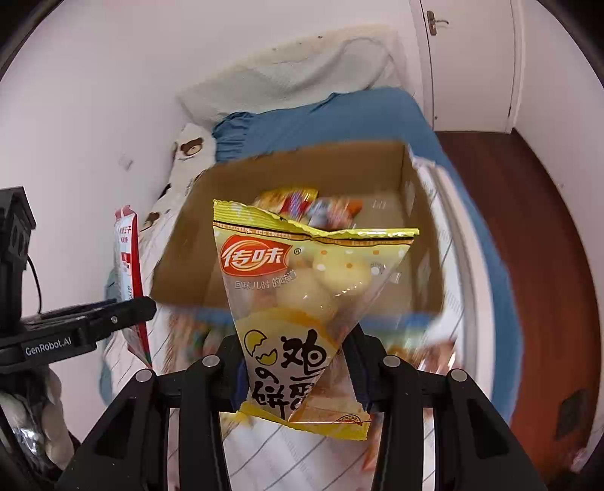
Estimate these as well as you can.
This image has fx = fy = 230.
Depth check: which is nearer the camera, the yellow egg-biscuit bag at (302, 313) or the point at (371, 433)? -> yellow egg-biscuit bag at (302, 313)
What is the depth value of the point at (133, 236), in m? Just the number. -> 0.186
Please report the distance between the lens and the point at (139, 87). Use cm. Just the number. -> 92.3
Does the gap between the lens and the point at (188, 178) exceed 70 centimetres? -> Yep
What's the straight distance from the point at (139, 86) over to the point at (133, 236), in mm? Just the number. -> 1565
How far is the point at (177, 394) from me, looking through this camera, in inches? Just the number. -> 2.5
